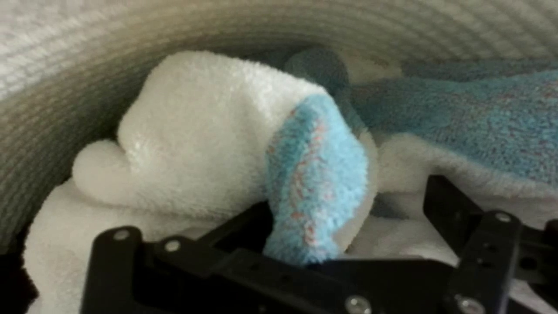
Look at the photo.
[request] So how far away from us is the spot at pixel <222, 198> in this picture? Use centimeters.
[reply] around 13.3 centimeters
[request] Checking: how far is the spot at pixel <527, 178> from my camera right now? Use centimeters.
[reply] around 12.7 centimeters
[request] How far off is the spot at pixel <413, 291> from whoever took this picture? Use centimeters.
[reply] around 8.4 centimeters
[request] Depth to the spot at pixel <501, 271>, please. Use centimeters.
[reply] around 8.3 centimeters
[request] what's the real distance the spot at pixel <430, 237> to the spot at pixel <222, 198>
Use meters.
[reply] around 0.099 meters
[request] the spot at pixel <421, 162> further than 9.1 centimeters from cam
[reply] yes
